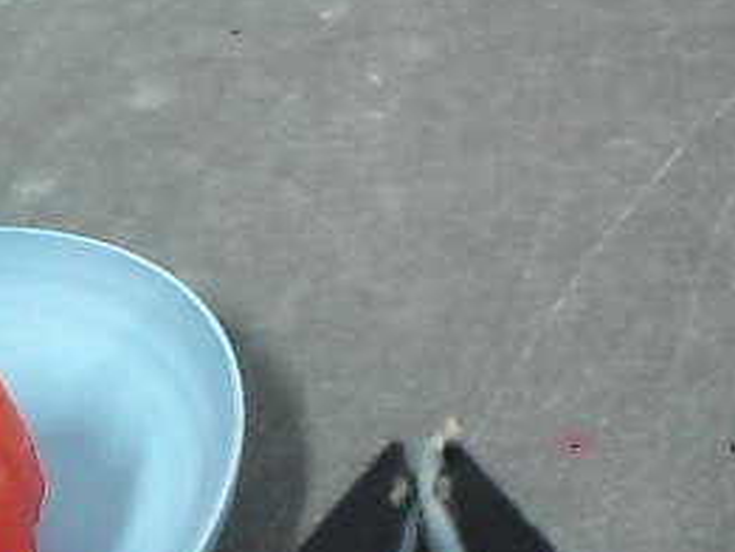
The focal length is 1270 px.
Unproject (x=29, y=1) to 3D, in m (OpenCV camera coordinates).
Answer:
(-0.149, -0.122, 0.566)

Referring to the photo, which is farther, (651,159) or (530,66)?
(530,66)

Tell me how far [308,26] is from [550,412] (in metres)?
0.25

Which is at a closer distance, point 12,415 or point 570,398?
point 12,415

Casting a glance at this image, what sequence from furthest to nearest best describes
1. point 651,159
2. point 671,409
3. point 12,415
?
point 651,159 → point 671,409 → point 12,415

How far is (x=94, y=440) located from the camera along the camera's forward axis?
32.1 cm

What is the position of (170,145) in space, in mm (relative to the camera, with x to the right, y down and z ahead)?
(-68, -46, 443)

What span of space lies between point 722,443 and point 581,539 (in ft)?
0.14

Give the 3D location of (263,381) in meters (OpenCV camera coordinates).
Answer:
(-0.027, 0.028, 0.336)

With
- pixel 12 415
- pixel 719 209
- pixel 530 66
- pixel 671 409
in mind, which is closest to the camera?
pixel 12 415

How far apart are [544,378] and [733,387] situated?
46 mm

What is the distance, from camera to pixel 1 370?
0.35 m

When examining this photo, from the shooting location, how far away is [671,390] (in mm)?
311

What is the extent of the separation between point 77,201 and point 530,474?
19.7 cm

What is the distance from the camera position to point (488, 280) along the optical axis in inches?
14.04

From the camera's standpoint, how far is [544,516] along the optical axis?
28.4cm

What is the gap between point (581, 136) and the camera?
41.2cm

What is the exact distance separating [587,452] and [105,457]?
4.62 inches

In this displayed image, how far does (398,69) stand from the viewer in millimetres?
469

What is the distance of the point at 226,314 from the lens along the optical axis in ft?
1.19

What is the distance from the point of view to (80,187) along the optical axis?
0.43 meters

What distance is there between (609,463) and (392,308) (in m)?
0.08
